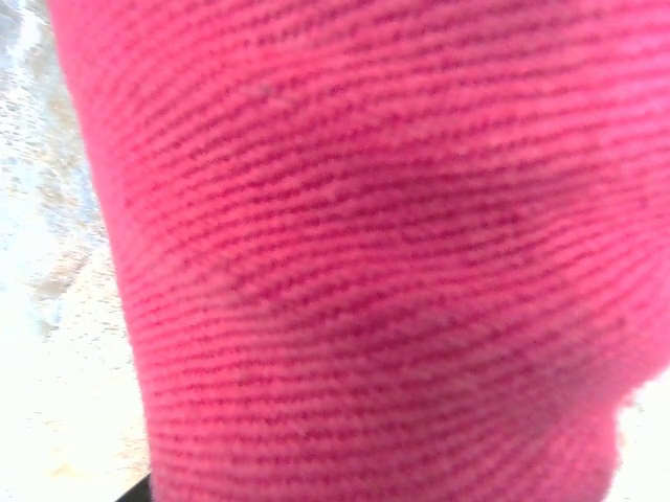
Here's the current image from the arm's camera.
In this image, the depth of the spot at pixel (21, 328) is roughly 5.3in.
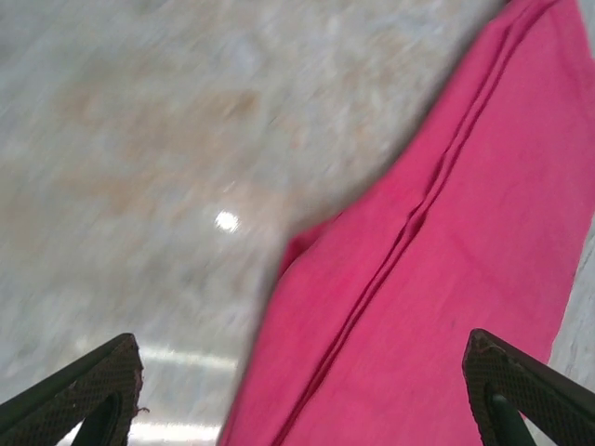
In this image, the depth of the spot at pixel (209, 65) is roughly 7.0in.
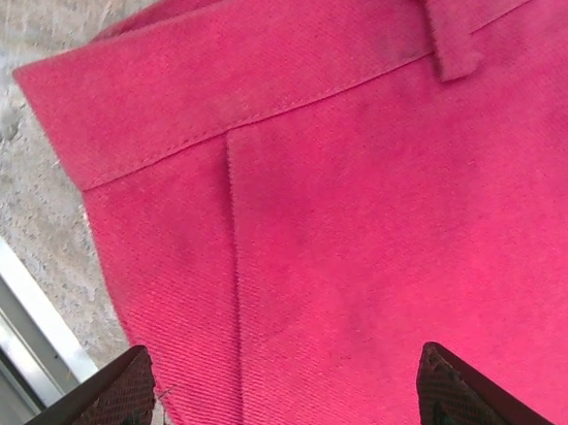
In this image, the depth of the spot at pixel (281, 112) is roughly 5.6in.
